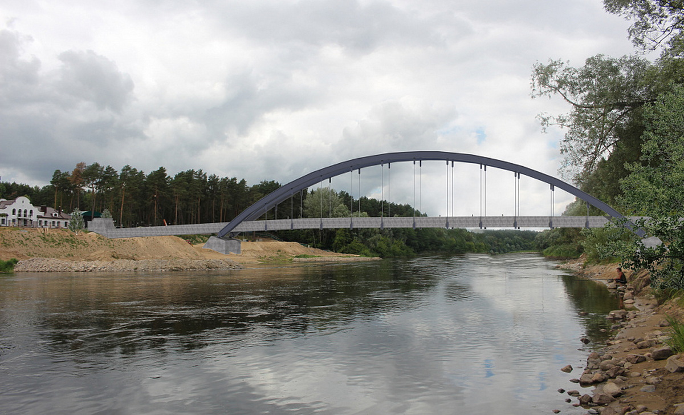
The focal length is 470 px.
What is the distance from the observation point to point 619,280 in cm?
2766

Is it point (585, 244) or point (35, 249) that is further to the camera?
point (35, 249)

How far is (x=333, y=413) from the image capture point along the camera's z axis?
8562mm

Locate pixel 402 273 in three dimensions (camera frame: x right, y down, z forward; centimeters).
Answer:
(629, 686, 4900)

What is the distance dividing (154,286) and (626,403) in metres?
30.5

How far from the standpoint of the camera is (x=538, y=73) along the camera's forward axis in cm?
3431

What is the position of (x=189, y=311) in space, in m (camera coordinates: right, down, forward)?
(-6.80, 4.63, 20.91)

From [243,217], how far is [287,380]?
202ft

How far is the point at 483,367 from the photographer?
11.4m

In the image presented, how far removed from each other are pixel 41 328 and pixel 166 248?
48805 mm

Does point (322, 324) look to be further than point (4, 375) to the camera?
Yes

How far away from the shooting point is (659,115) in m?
12.1

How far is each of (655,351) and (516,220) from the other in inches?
2249

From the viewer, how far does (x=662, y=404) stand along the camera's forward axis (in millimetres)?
7516

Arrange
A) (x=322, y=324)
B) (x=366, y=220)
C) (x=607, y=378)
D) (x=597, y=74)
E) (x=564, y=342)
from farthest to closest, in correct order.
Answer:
(x=366, y=220) → (x=597, y=74) → (x=322, y=324) → (x=564, y=342) → (x=607, y=378)

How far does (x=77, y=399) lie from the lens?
9.30 meters

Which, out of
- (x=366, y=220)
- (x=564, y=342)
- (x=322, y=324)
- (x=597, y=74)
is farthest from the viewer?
(x=366, y=220)

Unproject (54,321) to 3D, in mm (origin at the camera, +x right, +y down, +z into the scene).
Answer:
(-11048, 4380, 18000)

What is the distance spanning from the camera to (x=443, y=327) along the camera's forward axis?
16906 millimetres

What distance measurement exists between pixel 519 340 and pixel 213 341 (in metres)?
9.53

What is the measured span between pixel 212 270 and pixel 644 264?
47.2 m

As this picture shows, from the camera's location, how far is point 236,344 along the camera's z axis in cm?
1427

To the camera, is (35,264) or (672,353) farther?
(35,264)
